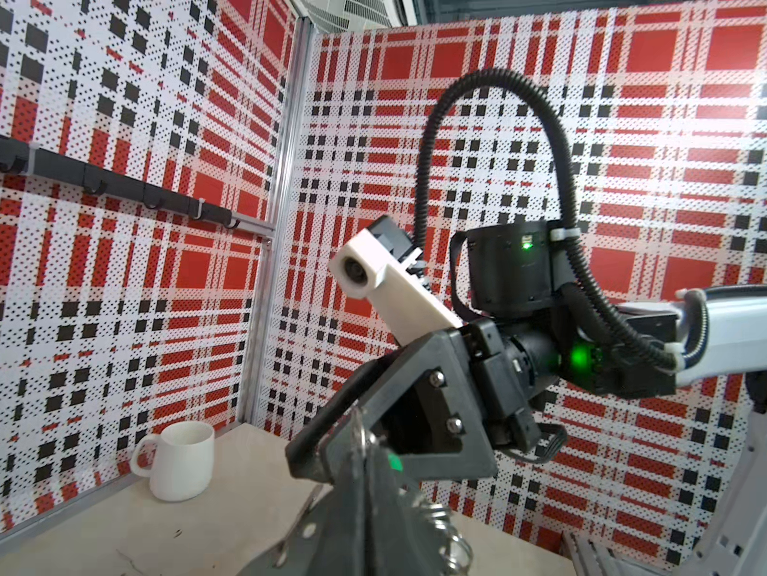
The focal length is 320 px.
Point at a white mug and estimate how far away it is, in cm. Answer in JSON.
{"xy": [180, 473], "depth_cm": 51.4}
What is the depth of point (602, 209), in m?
0.595
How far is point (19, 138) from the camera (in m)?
0.380
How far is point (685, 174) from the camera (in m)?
0.552
